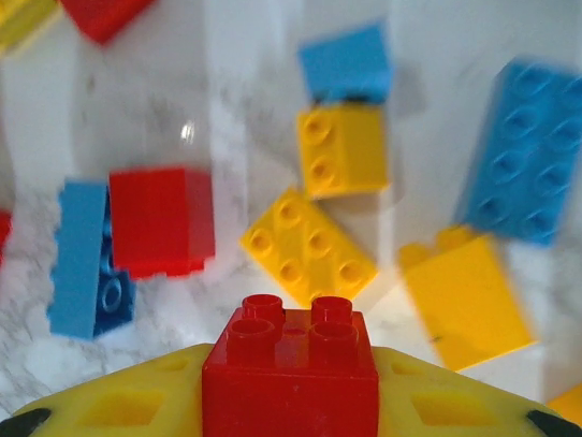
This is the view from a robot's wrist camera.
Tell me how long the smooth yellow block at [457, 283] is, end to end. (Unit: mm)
It's 44 mm long.
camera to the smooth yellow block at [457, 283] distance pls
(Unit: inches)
5.5 in or so.
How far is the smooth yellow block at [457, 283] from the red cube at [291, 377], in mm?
89 mm
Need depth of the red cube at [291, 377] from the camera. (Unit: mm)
The red cube at [291, 377] sits about 72 mm away.
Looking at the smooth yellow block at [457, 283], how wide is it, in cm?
That'd be about 3.0 cm.
